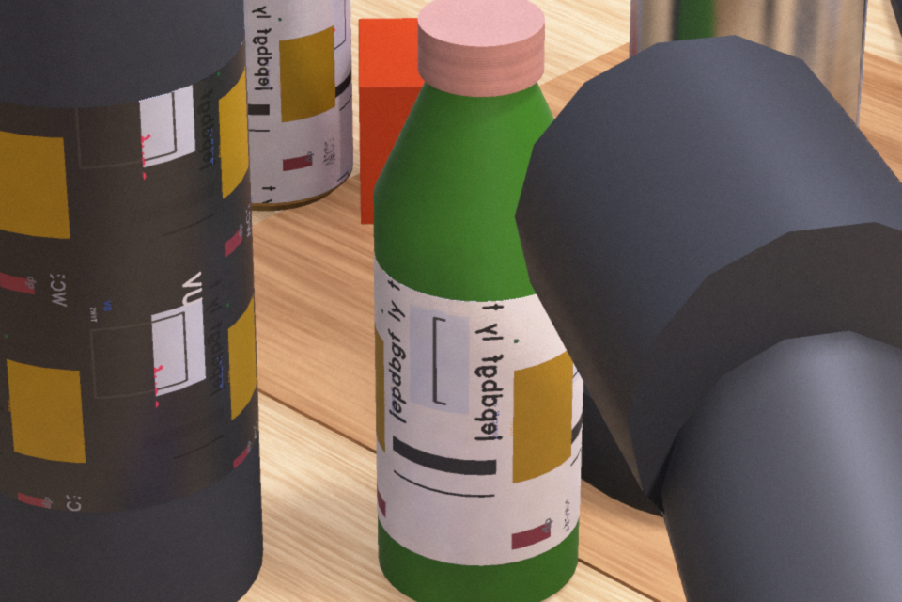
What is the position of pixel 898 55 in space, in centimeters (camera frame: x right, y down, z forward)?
(15.2, -8.3, 108.2)

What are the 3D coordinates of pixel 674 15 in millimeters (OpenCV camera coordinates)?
(55, -71, 791)

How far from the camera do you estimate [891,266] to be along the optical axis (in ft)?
1.41

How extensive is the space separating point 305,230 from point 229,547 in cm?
19.4

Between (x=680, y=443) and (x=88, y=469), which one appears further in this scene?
(x=88, y=469)

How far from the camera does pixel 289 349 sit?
0.91 m

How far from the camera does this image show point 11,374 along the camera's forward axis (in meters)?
0.76

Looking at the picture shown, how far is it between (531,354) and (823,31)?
0.360 feet

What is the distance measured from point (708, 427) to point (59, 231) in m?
0.33

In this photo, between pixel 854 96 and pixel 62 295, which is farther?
pixel 854 96

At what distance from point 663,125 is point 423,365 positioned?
1.057 ft

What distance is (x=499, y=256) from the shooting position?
2.466 feet

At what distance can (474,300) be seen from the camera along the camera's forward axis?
75.7cm

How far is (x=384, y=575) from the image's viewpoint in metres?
0.82

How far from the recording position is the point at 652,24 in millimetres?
799

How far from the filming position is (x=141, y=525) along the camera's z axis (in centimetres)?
77.8

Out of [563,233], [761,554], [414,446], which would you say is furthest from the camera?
[414,446]
